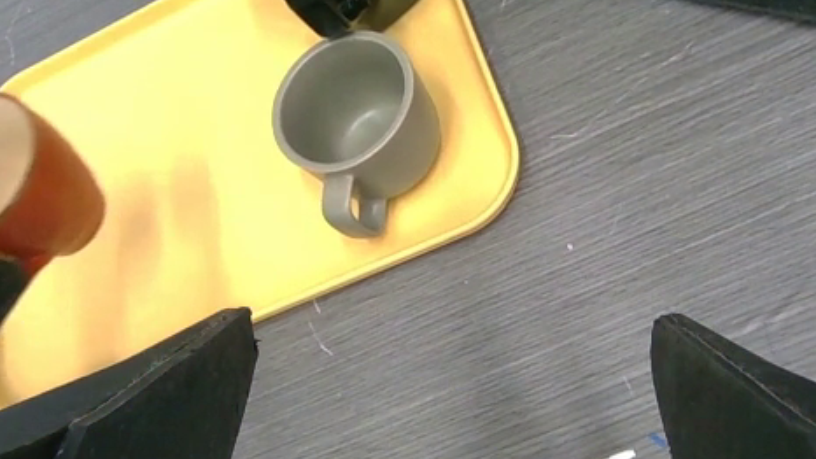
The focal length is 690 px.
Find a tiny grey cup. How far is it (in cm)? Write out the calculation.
Position in the image: (354, 118)
Endpoints: (310, 50), (402, 193)
Size in pixels = sqrt((402 - 310)^2 + (193 - 50)^2) = 170 px
True size: about 7.4 cm
Depth = focal length * true size / size in pixels = 690 * 7.4 / 170 = 30.0 cm
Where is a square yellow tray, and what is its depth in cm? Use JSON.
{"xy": [163, 97], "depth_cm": 39.6}
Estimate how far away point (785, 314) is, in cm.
25.9
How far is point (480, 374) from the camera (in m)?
0.287
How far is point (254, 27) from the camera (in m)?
0.392
